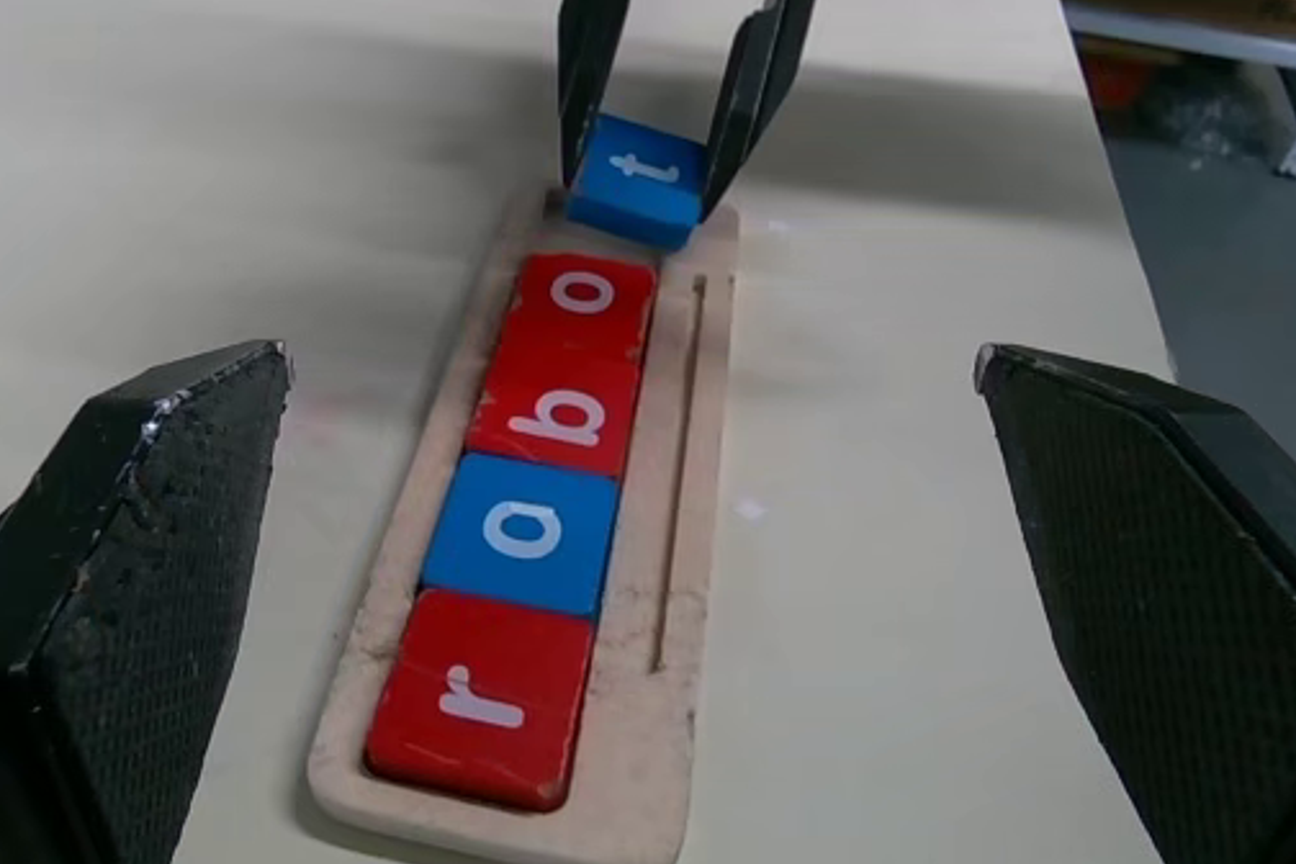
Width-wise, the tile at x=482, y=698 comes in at 1.2 inches.
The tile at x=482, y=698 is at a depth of 6.5 inches.
